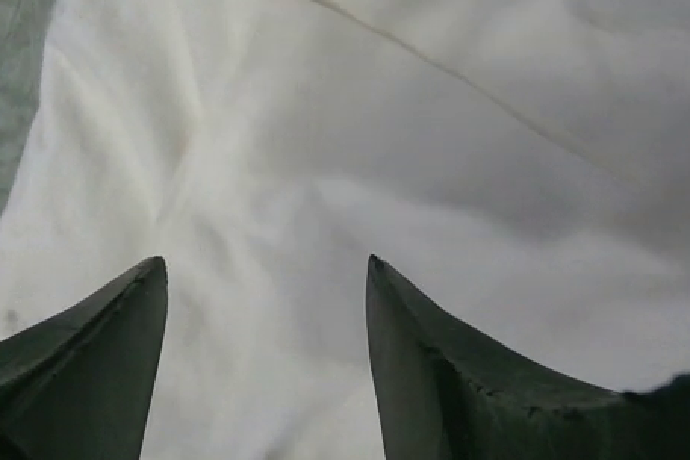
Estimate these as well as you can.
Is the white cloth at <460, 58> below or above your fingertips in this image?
The white cloth at <460, 58> appears above the fingertips in the image.
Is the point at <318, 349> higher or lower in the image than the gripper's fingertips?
In the image, the point at <318, 349> appears lower than the gripper's fingertips.
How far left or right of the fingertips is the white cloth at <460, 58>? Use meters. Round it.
0.05 m right, roughly.
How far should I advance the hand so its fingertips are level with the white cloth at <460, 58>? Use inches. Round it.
The white cloth at <460, 58> is 2 in ahead.
